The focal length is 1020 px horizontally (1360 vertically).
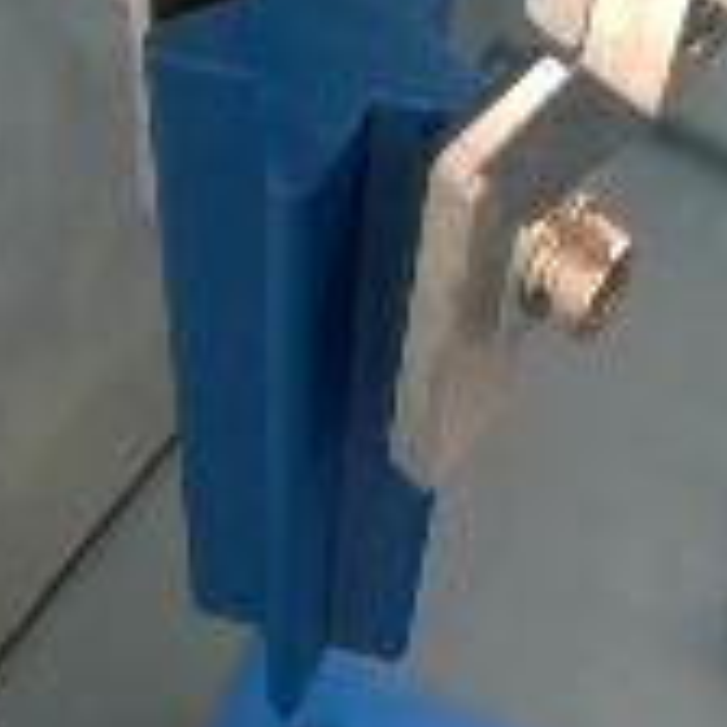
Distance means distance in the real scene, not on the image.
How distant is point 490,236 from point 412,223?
1.7cm

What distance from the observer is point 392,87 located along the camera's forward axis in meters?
0.127

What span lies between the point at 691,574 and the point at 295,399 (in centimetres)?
38.7

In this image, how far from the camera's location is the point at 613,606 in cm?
46.4

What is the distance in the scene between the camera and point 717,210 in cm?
61.6

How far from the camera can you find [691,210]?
0.616 m

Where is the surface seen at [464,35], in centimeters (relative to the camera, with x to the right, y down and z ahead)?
(6.2, -15.4, 67.2)

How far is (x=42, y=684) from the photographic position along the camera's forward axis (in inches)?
16.82

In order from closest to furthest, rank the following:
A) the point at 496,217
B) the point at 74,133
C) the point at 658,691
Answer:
the point at 496,217
the point at 658,691
the point at 74,133

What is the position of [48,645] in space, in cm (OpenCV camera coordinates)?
(-14.1, 9.5, 43.8)

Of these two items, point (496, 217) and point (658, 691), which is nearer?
point (496, 217)

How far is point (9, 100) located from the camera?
46.2 centimetres

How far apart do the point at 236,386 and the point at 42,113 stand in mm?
364

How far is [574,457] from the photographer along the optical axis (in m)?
0.511

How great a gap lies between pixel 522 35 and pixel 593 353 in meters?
0.205

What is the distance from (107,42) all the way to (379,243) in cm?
40.4

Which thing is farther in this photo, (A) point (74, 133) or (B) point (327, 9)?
(A) point (74, 133)

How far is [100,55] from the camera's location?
0.496 metres

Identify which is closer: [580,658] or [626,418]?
[580,658]

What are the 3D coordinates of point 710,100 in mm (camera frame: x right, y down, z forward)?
(203, -115, 640)

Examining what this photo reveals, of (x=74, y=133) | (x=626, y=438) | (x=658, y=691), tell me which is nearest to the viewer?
(x=658, y=691)

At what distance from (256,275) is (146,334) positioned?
0.374m

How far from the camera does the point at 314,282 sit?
0.123m
